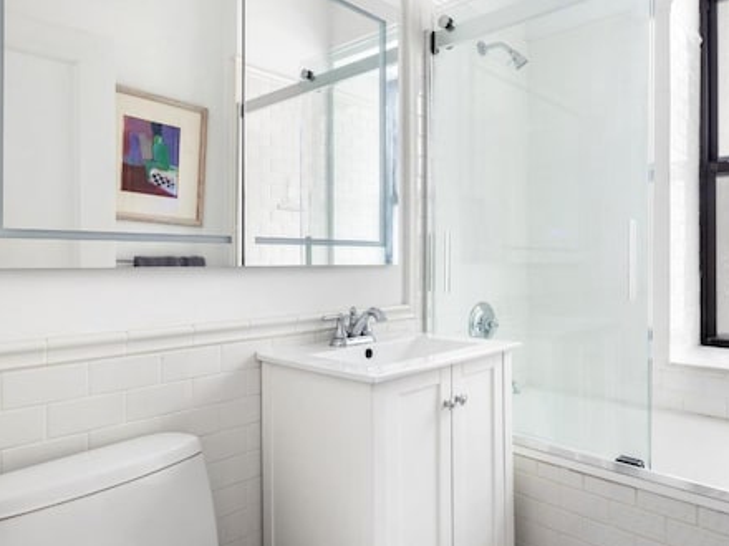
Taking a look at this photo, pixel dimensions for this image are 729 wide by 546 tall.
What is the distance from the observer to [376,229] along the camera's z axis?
6.54 ft

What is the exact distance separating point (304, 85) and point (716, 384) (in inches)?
84.0

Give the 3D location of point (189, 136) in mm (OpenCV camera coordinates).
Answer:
(-454, -359, 1506)

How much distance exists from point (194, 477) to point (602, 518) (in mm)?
1221

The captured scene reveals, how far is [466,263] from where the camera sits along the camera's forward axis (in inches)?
86.6

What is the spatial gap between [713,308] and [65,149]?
2.70 meters

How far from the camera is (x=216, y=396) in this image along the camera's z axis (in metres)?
1.54

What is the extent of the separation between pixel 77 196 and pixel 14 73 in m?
0.27

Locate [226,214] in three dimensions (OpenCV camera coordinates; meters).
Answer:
(-0.38, -0.16, 1.57)

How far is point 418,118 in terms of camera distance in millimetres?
2164

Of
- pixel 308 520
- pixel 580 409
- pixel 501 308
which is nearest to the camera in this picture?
pixel 308 520

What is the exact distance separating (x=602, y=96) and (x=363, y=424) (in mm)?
1358

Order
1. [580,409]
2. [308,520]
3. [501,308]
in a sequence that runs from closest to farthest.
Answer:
[308,520] → [580,409] → [501,308]

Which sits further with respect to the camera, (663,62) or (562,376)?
(663,62)

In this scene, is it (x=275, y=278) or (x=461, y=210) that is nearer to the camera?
(x=275, y=278)

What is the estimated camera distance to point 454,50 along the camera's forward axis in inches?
86.6

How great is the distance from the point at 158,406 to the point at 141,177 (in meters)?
0.57

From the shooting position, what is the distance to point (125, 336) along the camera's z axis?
138 cm

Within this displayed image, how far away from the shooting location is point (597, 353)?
1804 mm

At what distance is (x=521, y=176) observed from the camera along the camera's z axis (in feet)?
6.91

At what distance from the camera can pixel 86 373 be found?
1.33 metres

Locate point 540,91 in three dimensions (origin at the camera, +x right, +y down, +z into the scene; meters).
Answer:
(0.67, -0.69, 2.03)

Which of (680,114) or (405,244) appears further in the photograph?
(680,114)
